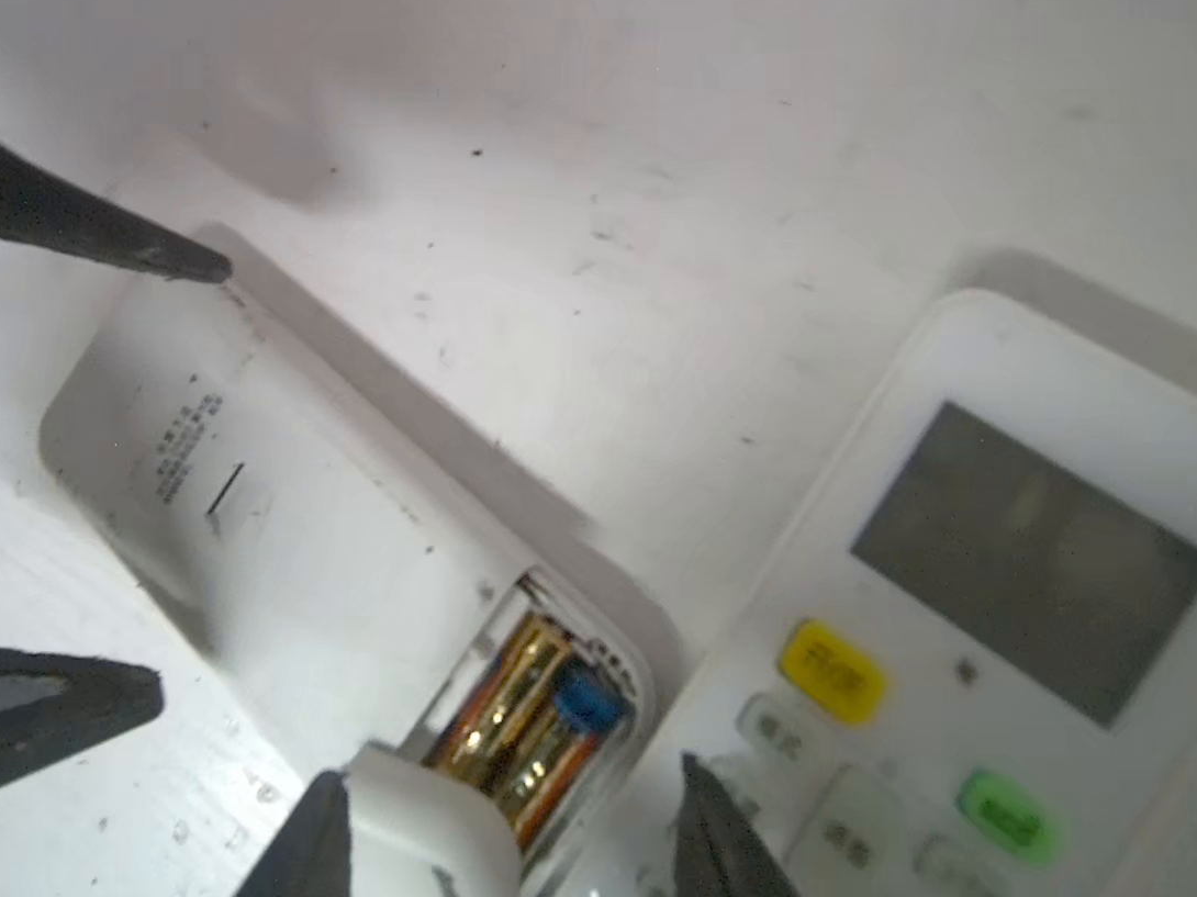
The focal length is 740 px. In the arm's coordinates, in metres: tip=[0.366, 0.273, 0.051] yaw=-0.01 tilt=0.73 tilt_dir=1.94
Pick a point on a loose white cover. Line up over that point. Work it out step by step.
Loose white cover: at (435, 862)
Spot straight below the gripper: (561, 750)
Error right in the image: about -0.018 m
Error up in the image: about -0.014 m
Image right, in the arm's axes = (cos(yaw), sin(yaw)) = (cos(-0.01), sin(-0.01)) = (1.000, -0.010)
Image up, in the arm's axes = (-sin(yaw), cos(yaw)) = (0.010, 1.000)
Move = error right * image right + error up * image up = -0.018 * (1.000, -0.010) + (-0.014) * (0.010, 1.000) = (-0.018, -0.014) m
Goal = tip + move = (0.366, 0.273) + (-0.018, -0.014) = (0.348, 0.259) m
Distance to move = sqrt((-0.018)^2 + (-0.014)^2) = 0.023 m
Lined up before moving (within 0.02 m)? 0.023 >= 0.02, so no
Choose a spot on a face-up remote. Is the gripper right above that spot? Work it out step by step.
Face-up remote: at (1041, 606)
Spot straight below the gripper: (561, 750)
Error right in the image: about 0.069 m
Error up in the image: about 0.024 m
Image right, in the arm's axes = (cos(yaw), sin(yaw)) = (cos(-0.01), sin(-0.01)) = (1.000, -0.010)
Image up, in the arm's axes = (-sin(yaw), cos(yaw)) = (0.010, 1.000)
Move = error right * image right + error up * image up = 0.069 * (1.000, -0.010) + 0.024 * (0.010, 1.000) = (0.069, 0.023) m
Goal = tip + move = (0.366, 0.273) + (0.069, 0.023) = (0.435, 0.296) m
Distance to move = sqrt(0.069^2 + 0.023^2) = 0.073 m
Lined up (within 0.02 m)? 0.073 >= 0.02, so no
